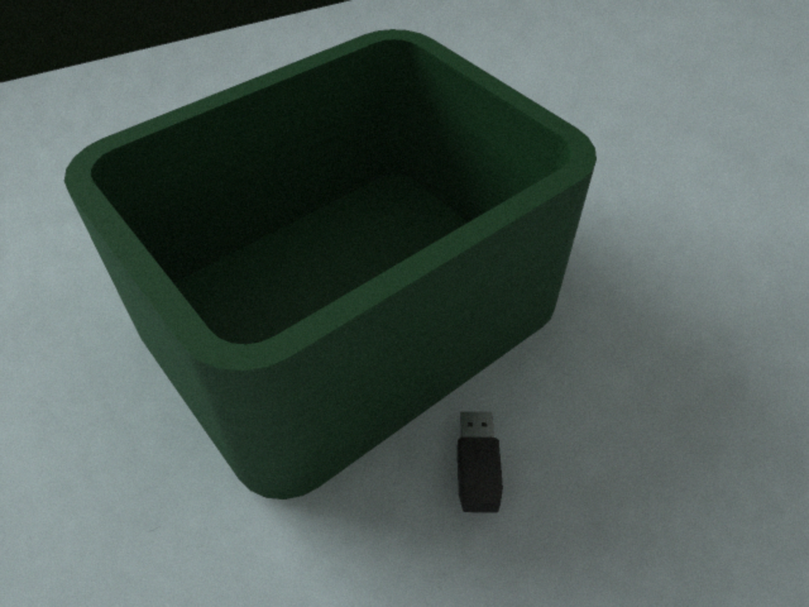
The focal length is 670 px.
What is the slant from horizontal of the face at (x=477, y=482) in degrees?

2

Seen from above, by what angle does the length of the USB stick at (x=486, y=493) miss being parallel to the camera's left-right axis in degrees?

89

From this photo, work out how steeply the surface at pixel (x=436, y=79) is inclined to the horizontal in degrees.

90

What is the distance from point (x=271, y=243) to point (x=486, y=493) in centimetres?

15.0

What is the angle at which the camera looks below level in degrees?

50

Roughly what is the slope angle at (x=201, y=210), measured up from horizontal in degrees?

90

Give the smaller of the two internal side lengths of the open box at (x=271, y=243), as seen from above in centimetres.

10.5

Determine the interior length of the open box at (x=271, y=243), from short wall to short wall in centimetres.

14.0

